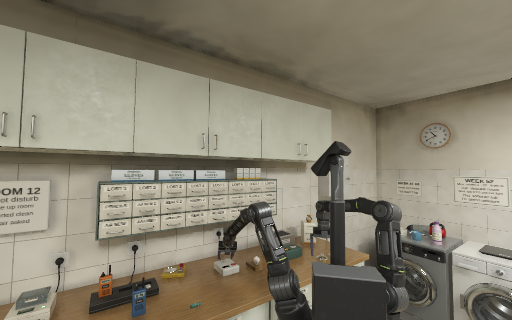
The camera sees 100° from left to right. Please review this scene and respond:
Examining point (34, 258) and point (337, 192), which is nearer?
point (337, 192)

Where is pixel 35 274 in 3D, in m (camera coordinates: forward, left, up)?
(1.138, 1.158, -0.601)

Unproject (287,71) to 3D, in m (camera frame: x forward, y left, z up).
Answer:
(2.008, -0.292, 0.820)

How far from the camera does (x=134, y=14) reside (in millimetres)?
1284

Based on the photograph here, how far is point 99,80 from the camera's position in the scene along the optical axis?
106.0cm

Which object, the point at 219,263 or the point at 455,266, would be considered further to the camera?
the point at 455,266

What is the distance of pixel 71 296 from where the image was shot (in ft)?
3.75

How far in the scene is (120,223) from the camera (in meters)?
1.18

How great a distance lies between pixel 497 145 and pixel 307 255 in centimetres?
225.3

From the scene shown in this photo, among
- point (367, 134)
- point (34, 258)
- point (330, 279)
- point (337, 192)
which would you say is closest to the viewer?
point (330, 279)

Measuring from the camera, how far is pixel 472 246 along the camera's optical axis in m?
2.11

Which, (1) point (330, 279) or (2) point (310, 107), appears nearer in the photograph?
(1) point (330, 279)

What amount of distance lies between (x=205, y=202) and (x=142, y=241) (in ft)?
1.57

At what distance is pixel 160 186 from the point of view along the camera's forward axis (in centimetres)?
130.2

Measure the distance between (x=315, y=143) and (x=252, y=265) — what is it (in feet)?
3.70

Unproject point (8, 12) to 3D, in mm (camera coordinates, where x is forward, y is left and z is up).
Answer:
(1113, 1272, 758)

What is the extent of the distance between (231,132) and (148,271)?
107.1 cm

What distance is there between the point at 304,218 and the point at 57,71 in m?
2.17

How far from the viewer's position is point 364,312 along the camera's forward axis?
1.978 feet

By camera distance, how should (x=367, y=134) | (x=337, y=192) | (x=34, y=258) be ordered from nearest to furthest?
1. (x=337, y=192)
2. (x=34, y=258)
3. (x=367, y=134)

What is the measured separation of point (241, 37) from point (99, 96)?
0.96 meters

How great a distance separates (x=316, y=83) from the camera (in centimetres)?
227.9

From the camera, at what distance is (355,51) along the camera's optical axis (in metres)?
1.66
